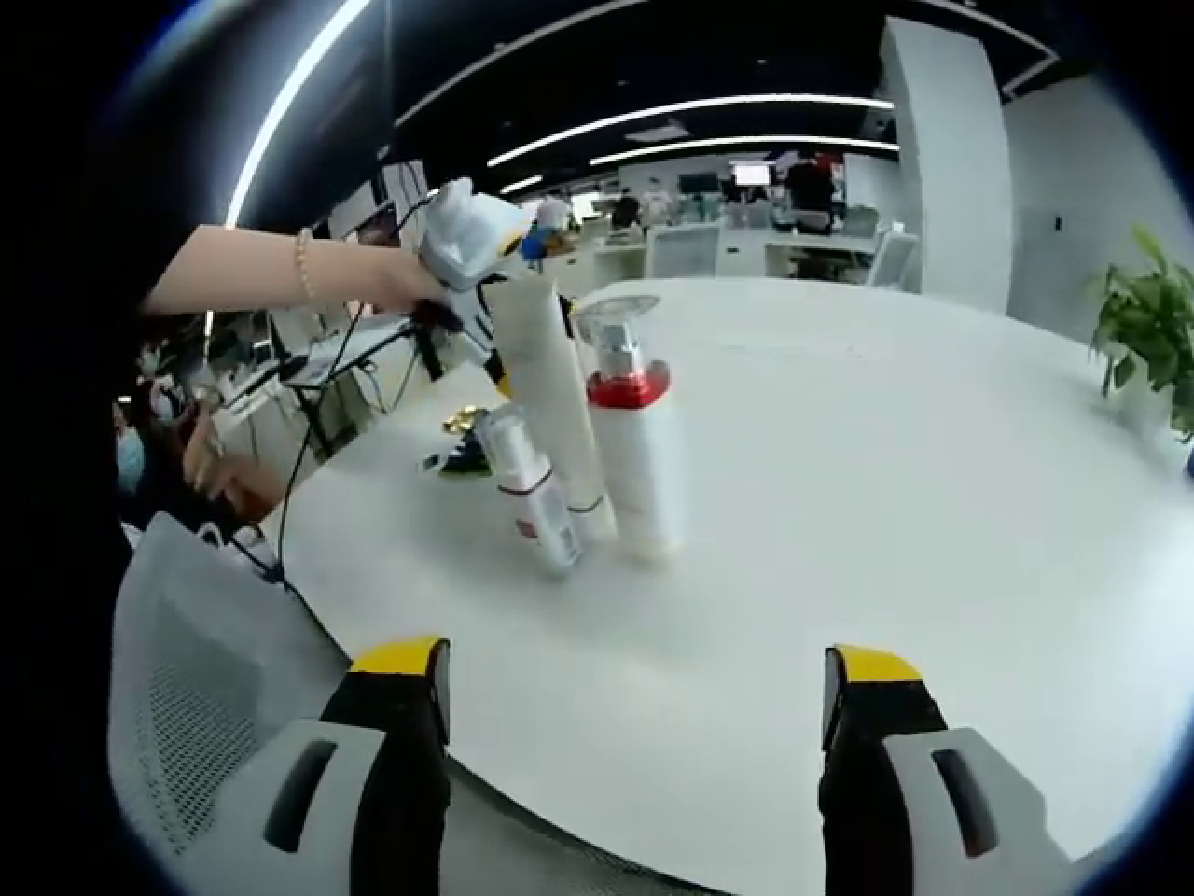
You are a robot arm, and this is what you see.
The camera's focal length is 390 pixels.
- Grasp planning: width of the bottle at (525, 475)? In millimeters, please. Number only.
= 32
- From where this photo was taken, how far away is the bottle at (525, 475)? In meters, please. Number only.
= 0.205
